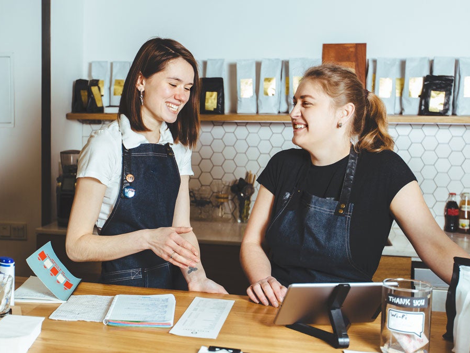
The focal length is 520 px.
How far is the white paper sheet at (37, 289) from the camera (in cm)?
166.0
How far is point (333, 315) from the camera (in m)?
1.32
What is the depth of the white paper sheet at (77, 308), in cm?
152.3
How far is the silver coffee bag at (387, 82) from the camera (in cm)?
305.7
